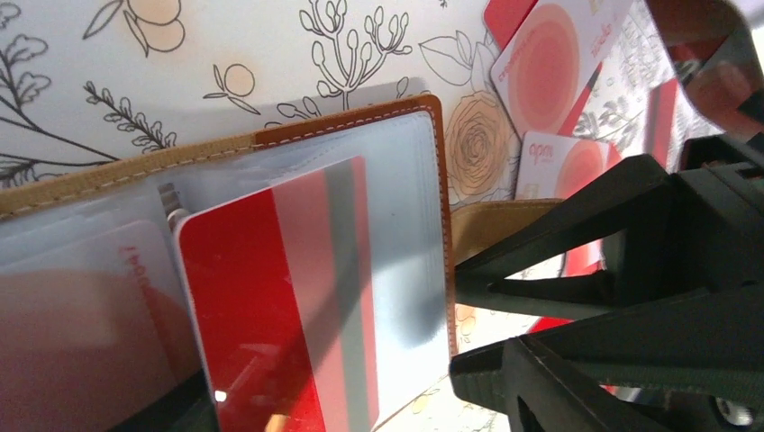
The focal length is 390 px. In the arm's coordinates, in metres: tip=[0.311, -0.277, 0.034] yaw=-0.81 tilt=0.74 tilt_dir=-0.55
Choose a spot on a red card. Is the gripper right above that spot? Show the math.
Red card: at (277, 256)
Going straight down, the gripper lands at: (359, 334)
Offset right in the picture ≈ -0.023 m
Offset up in the picture ≈ 0.028 m
Picture right, in the arm's axes = (cos(yaw), sin(yaw)) = (cos(-0.81), sin(-0.81)) = (0.689, -0.724)
Picture up, in the arm's axes = (-sin(yaw), cos(yaw)) = (0.724, 0.689)
Move = offset right × picture right + offset up × picture up = -0.023 × (0.689, -0.724) + 0.028 × (0.724, 0.689) = (0.004, 0.036) m
New position = tip + move = (0.311, -0.277) + (0.004, 0.036) = (0.315, -0.241) m
Length of the move = √(0.004² + 0.036²) = 0.036 m
Lined up (within 0.02 m)? 0.036 ≥ 0.02, so no
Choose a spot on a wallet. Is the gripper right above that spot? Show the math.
Wallet: at (226, 267)
Going straight down, the gripper lands at: (359, 334)
Offset right in the picture ≈ -0.033 m
Offset up in the picture ≈ 0.030 m
Picture right, in the arm's axes = (cos(yaw), sin(yaw)) = (cos(-0.81), sin(-0.81)) = (0.689, -0.724)
Picture up, in the arm's axes = (-sin(yaw), cos(yaw)) = (0.724, 0.689)
Move = offset right × picture right + offset up × picture up = -0.033 × (0.689, -0.724) + 0.030 × (0.724, 0.689) = (-0.001, 0.045) m
New position = tip + move = (0.311, -0.277) + (-0.001, 0.045) = (0.310, -0.232) m
Length of the move = √((-0.001)² + 0.045²) = 0.045 m
Lined up (within 0.02 m)? 0.045 ≥ 0.02, so no
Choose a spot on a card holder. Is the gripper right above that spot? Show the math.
Card holder: at (75, 211)
Going straight down, the gripper lands at: (359, 334)
Offset right in the picture ≈ -0.053 m
Offset up in the picture ≈ 0.043 m
Picture right, in the arm's axes = (cos(yaw), sin(yaw)) = (cos(-0.81), sin(-0.81)) = (0.689, -0.724)
Picture up, in the arm's axes = (-sin(yaw), cos(yaw)) = (0.724, 0.689)
Move = offset right × picture right + offset up × picture up = -0.053 × (0.689, -0.724) + 0.043 × (0.724, 0.689) = (-0.005, 0.068) m
New position = tip + move = (0.311, -0.277) + (-0.005, 0.068) = (0.306, -0.209) m
Length of the move = √((-0.005)² + 0.068²) = 0.068 m
Lined up (within 0.02 m)? 0.068 ≥ 0.02, so no
